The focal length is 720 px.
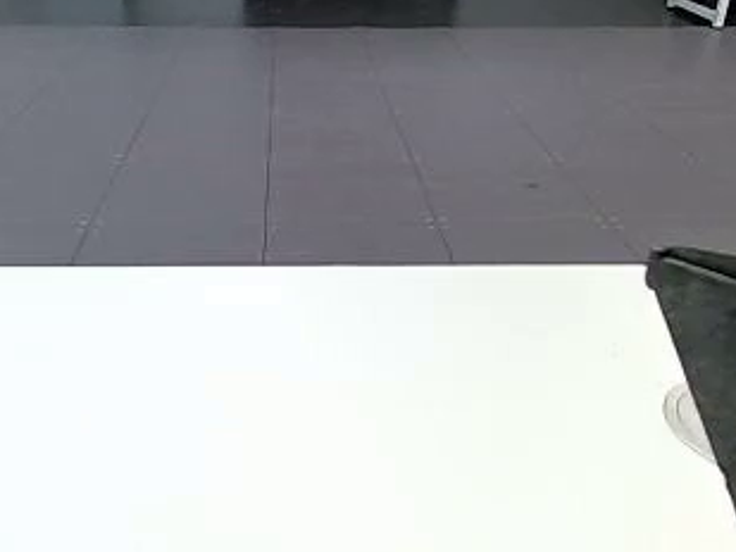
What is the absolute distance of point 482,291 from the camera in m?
0.419

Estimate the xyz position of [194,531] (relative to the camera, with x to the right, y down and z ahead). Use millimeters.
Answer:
(-65, 95, 270)

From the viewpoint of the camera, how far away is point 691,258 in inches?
3.48

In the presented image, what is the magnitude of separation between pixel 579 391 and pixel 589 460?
0.148ft

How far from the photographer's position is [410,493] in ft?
0.946

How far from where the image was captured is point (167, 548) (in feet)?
0.862

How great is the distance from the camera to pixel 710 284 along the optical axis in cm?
8.4

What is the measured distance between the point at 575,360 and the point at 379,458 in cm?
12.1

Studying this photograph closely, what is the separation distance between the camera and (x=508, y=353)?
1.207ft

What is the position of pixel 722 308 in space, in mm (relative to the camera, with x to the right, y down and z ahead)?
(40, 4, 82)

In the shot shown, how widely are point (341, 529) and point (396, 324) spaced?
0.448 ft

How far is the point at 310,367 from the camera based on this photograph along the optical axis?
0.354 metres

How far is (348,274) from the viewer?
43.1 centimetres

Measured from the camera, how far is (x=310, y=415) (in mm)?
325

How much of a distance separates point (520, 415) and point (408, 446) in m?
0.056

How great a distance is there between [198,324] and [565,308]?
202 mm

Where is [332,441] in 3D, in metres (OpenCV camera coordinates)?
(-0.016, 0.071, 0.312)
